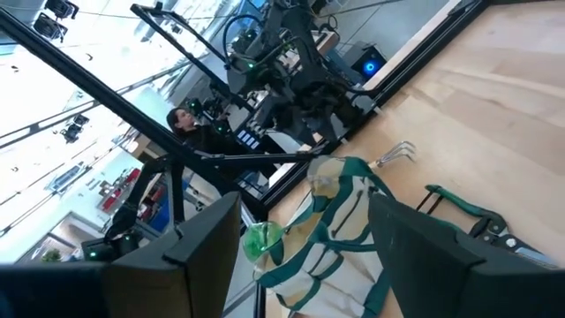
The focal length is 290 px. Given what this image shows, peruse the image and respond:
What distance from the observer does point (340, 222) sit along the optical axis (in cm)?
32.3

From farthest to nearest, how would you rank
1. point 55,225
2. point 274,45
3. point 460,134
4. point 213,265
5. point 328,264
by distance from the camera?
point 55,225 > point 274,45 > point 460,134 > point 328,264 > point 213,265

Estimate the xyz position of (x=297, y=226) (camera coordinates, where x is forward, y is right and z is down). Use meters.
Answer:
(0.405, 0.024, 0.098)

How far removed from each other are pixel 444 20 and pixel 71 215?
5.49 metres

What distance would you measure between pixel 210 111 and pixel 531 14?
1.98m

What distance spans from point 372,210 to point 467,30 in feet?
2.25

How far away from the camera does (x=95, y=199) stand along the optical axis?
15.490ft

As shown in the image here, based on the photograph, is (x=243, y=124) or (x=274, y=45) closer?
(x=274, y=45)

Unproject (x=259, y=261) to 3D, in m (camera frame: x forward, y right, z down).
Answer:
(0.367, -0.028, 0.133)

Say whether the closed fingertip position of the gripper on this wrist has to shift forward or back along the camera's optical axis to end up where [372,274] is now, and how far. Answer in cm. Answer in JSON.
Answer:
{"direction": "forward", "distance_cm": 23.9}

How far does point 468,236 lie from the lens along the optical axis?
0.07m

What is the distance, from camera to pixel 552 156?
313mm

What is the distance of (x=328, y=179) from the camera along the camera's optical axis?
0.40 m

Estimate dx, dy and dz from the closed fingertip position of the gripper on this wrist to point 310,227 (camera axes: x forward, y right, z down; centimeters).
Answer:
(29.5, 3.0, 8.0)

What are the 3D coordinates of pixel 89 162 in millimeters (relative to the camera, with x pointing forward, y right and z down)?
(4789, -3226, 80)

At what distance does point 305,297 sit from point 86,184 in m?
5.46

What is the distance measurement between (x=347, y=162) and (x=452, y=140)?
21.6 cm

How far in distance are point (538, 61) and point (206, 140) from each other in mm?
1985

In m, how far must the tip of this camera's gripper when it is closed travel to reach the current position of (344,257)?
0.23

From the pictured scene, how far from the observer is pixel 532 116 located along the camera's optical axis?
0.36m

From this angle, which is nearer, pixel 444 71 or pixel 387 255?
pixel 387 255

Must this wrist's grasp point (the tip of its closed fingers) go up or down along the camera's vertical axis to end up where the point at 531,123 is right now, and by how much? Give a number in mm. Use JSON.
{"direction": "up", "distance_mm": 61}

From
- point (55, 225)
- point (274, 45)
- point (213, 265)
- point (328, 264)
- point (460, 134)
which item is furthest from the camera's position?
point (55, 225)

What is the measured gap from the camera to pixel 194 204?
16.908ft

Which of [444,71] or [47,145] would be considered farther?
[47,145]

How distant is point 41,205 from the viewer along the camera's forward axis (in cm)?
435.5

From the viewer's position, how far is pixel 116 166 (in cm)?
496.9
